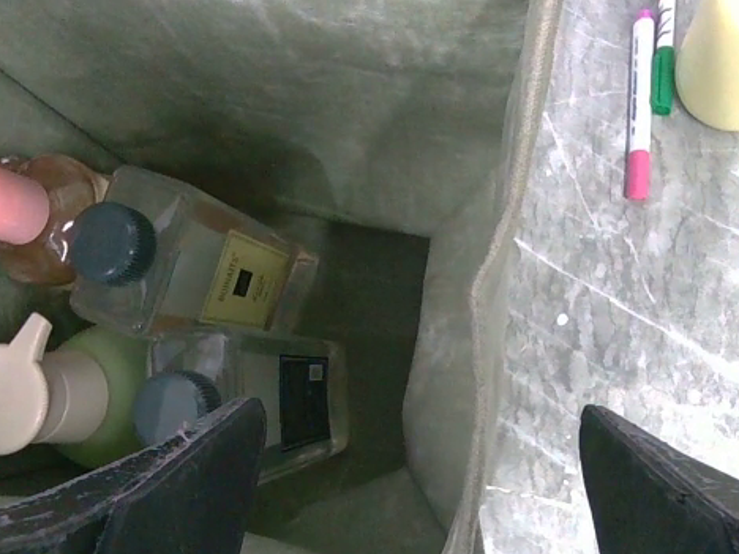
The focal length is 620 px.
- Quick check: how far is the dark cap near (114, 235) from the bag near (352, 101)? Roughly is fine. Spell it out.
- Five inches
